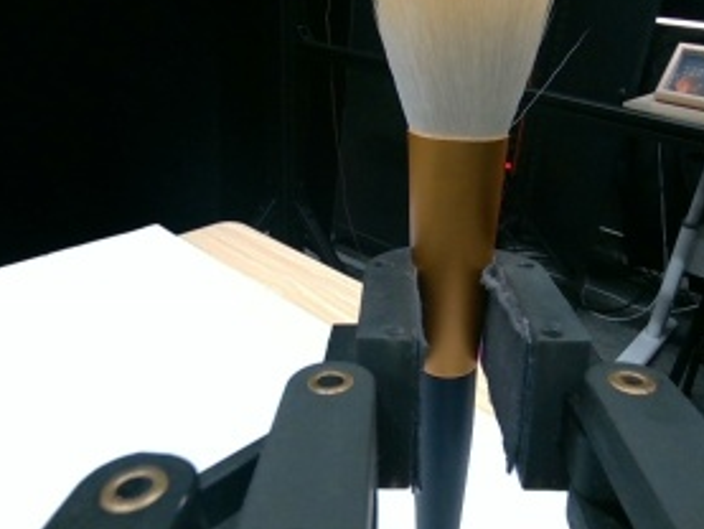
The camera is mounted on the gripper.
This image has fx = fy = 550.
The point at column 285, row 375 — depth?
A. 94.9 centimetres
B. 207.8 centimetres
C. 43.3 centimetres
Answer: C.
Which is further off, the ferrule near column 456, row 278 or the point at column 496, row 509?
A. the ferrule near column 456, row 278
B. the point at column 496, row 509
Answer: B.
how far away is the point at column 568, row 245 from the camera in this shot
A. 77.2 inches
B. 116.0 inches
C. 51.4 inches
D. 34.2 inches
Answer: A.
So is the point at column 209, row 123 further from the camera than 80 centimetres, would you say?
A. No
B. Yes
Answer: B.
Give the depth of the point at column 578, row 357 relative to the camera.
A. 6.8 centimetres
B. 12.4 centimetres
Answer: A.
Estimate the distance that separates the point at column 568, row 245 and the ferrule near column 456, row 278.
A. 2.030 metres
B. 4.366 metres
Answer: A.
